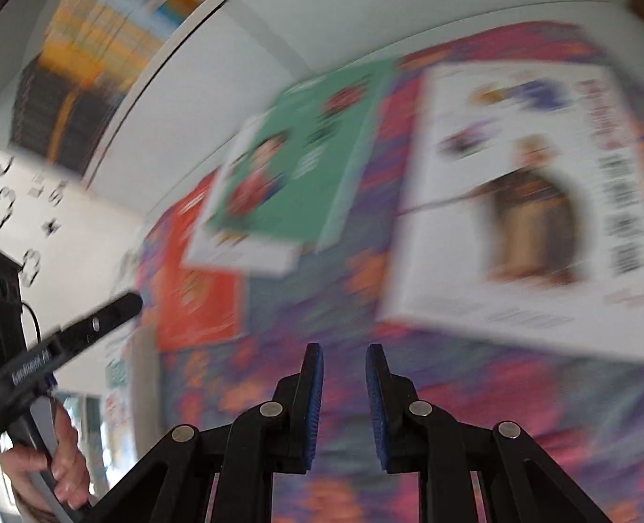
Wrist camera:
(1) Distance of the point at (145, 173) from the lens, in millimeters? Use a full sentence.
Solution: Measured from the camera, the point at (145, 173) is 519 millimeters away.
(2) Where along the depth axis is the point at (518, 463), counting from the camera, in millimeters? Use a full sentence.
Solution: The point at (518, 463) lies at roughly 44 millimeters from the camera.
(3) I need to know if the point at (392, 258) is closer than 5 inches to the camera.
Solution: no
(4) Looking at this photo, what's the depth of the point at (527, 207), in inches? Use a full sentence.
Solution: The point at (527, 207) lies at roughly 5 inches from the camera.
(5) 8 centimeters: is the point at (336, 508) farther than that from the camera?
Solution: yes
